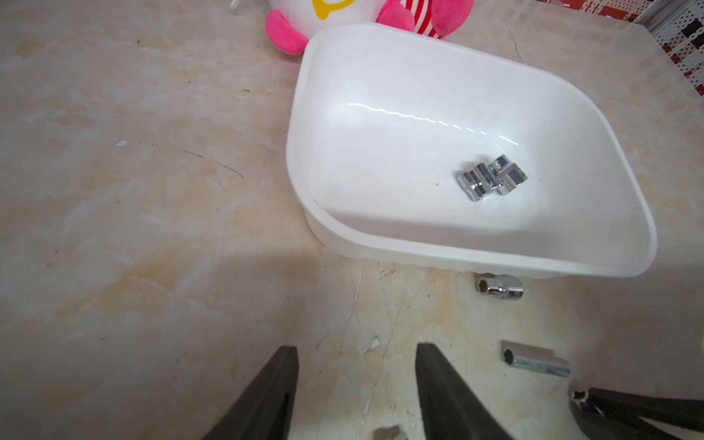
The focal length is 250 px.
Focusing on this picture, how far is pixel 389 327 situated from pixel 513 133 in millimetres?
222

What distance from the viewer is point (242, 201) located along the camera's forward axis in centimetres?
18.1

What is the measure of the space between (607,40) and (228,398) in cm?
69.6

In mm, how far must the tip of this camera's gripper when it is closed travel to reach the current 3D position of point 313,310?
74

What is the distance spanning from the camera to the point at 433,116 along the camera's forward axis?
0.799 ft

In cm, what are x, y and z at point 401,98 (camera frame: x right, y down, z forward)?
(4.3, -10.3, 23.0)

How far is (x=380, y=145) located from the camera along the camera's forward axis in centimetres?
22.4

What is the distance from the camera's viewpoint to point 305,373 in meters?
0.150

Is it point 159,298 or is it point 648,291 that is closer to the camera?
point 159,298

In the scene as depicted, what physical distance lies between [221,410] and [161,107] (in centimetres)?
20.8

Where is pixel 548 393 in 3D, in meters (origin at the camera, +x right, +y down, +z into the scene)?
(0.138, 0.117, 0.176)

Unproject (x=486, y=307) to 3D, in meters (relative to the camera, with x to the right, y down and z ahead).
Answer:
(0.101, 0.065, 0.191)

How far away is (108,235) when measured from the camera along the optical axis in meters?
0.155

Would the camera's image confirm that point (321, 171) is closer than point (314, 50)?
No

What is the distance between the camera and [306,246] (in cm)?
17.9

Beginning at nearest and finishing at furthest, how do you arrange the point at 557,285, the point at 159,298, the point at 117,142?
the point at 159,298
the point at 117,142
the point at 557,285

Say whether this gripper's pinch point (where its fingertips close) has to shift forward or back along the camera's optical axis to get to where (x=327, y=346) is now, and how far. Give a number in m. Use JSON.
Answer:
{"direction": "forward", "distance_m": 0.062}

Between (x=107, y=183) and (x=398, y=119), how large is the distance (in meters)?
0.231

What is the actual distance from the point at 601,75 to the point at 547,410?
450 mm

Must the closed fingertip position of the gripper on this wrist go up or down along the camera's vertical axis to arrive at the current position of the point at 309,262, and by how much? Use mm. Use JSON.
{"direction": "up", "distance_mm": 21}

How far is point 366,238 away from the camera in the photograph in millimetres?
117

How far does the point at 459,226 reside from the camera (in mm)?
209

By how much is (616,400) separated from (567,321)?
2.13 inches

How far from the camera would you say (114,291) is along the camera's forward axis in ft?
0.475

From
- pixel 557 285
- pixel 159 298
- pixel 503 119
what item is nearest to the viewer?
pixel 159 298

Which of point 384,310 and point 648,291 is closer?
point 384,310

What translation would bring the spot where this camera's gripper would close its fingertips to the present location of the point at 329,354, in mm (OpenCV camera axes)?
(-16, 31, 61)
